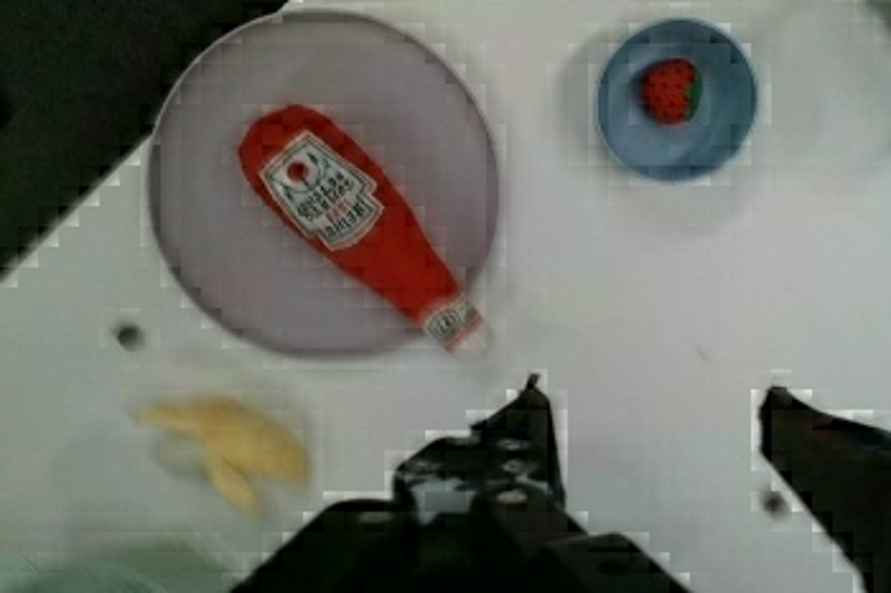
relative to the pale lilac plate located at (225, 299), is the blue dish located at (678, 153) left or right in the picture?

right

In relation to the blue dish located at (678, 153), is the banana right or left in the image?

left

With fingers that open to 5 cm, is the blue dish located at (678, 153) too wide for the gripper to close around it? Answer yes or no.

yes

